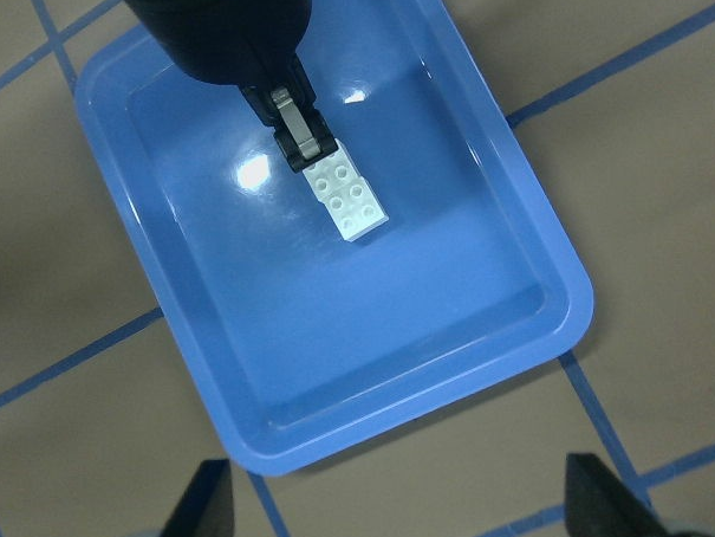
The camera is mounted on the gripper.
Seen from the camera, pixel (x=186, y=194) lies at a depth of 16 in.
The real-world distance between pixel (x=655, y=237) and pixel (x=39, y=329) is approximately 18 in.
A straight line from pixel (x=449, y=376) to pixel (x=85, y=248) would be 12 in long.
